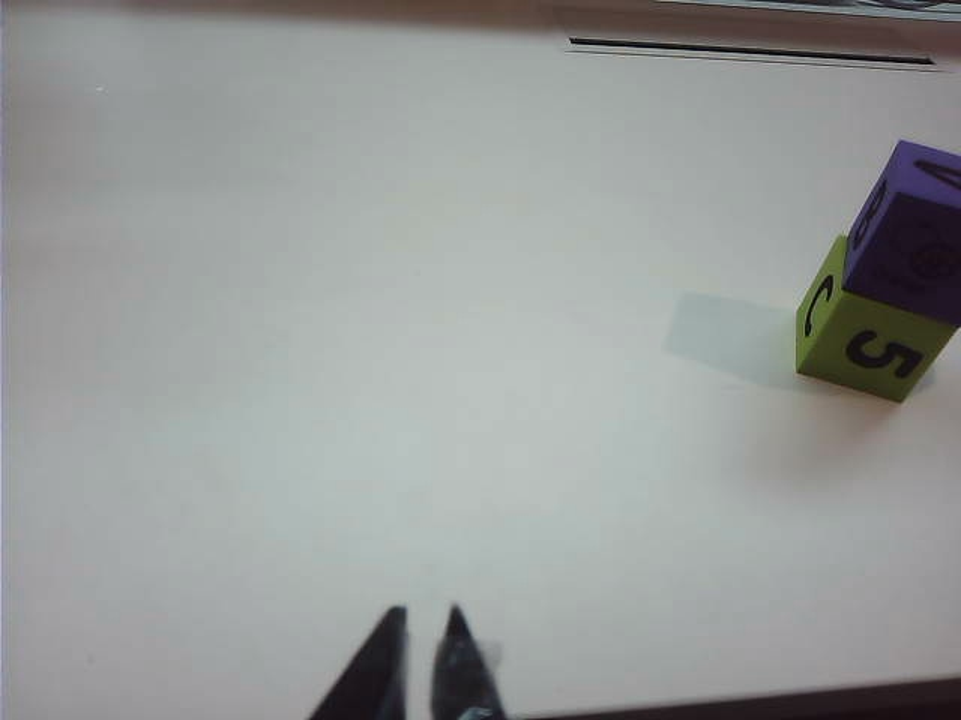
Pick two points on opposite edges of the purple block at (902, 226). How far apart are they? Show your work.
Actual size ≈ 7.1 cm
Endpoints: (902, 141), (902, 306)
Size in the image = 306 − 141 = 165 px
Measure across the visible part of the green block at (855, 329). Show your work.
Actual size ≈ 6.5 cm
Endpoints: (806, 293), (920, 376)
Size in the image = √((920 − 806)² + (376 − 293)²) = 141 px
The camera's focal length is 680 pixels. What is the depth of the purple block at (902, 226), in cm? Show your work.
Depth = focal length × actual size / size in the image = 680 × 7.1 / 165 = 29.3 cm
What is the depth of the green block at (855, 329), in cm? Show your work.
Depth = focal length × actual size / size in the image = 680 × 6.5 / 141 = 31.3 cm
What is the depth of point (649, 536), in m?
0.26
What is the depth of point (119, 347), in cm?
30.2
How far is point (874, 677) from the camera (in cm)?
22.9
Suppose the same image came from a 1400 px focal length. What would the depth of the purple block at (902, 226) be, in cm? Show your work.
Depth = focal length × actual size / size in the image = 1400 × 7.1 / 165 = 60.2 cm
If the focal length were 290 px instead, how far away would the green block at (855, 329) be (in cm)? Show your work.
Depth = focal length × actual size / size in the image = 290 × 6.5 / 141 = 13.4 cm
